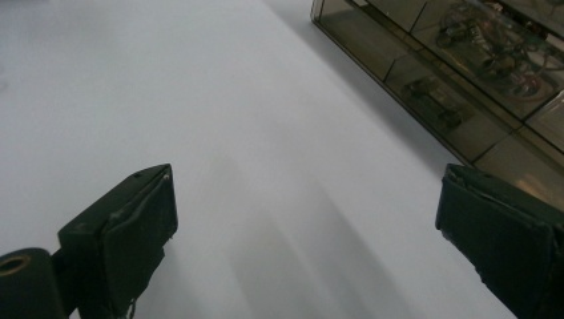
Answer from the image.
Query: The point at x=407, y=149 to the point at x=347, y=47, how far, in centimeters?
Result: 8.7 centimeters
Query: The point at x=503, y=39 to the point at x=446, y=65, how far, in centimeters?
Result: 2.7 centimeters
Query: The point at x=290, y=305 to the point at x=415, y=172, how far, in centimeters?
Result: 9.7 centimeters
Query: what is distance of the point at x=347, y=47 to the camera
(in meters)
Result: 0.204 meters
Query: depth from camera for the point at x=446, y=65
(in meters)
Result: 0.149 meters
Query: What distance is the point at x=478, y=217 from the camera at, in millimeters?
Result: 76 millimeters
